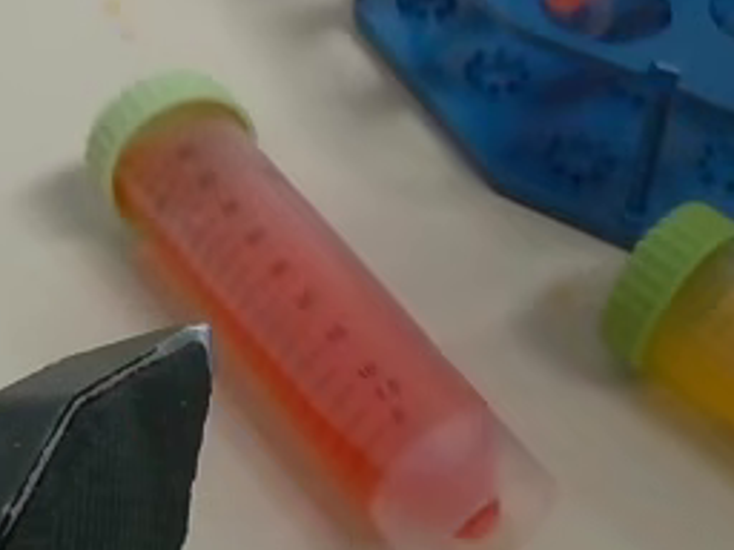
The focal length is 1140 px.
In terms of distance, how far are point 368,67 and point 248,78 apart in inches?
1.15

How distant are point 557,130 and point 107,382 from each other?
18.2 centimetres

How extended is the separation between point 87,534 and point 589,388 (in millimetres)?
146

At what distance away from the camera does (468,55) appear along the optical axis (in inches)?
10.63

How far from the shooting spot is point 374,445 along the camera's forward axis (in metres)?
0.18

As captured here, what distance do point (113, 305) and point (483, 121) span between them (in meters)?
0.09

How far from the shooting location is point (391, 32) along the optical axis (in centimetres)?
28.0

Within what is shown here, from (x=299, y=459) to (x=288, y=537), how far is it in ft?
0.05

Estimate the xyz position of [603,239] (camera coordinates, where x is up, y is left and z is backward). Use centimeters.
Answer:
(0.8, -5.0, -23.7)

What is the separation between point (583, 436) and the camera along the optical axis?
0.661ft

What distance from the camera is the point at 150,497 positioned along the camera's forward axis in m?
0.09

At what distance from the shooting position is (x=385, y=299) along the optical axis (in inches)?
7.92

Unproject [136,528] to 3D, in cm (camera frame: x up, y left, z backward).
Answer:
(-1.9, 1.7, -8.5)

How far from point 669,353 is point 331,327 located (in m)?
0.06

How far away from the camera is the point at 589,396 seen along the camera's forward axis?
208 mm

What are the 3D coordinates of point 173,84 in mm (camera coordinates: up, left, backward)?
(38, 38, -234)

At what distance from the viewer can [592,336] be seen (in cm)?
21.8

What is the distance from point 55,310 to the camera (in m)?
0.22
